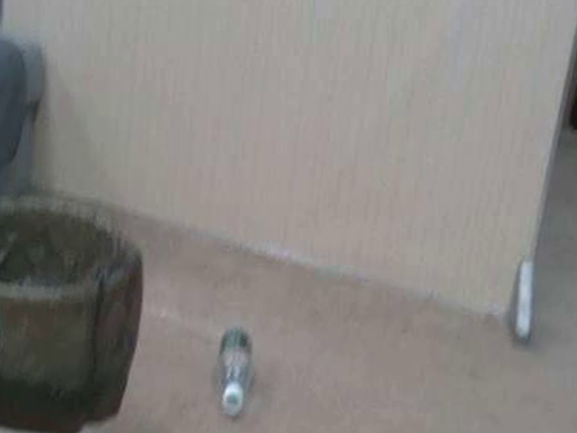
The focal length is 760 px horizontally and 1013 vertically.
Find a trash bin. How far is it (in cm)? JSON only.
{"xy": [50, 261], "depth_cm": 97.8}
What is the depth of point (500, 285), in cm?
170.4
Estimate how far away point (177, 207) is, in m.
1.839
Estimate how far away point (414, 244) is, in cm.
172.5
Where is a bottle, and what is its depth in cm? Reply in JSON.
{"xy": [234, 361], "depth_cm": 123.6}
